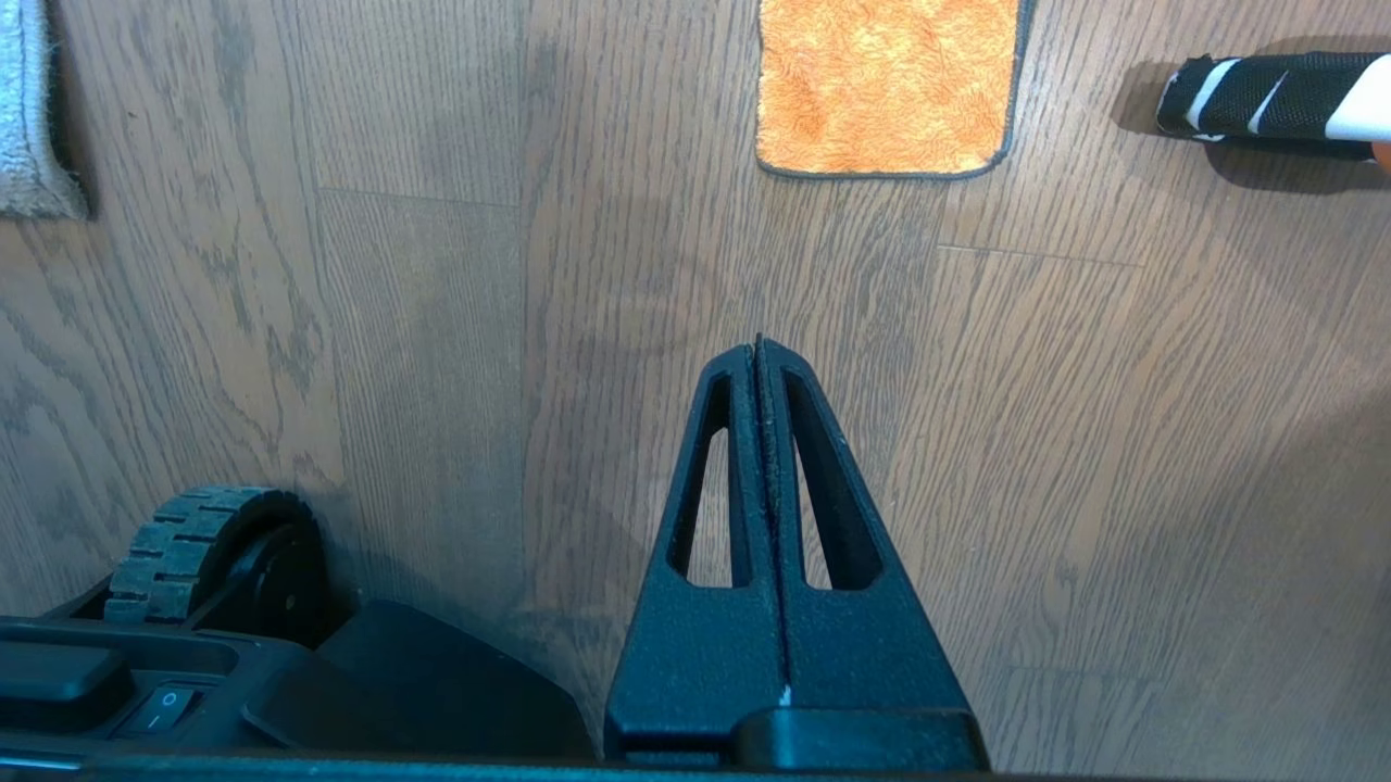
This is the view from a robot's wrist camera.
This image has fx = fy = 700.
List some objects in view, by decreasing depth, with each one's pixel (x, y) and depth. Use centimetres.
1. orange cloth: [848, 86]; 38.1 cm
2. black and white roll: [1342, 101]; 28.3 cm

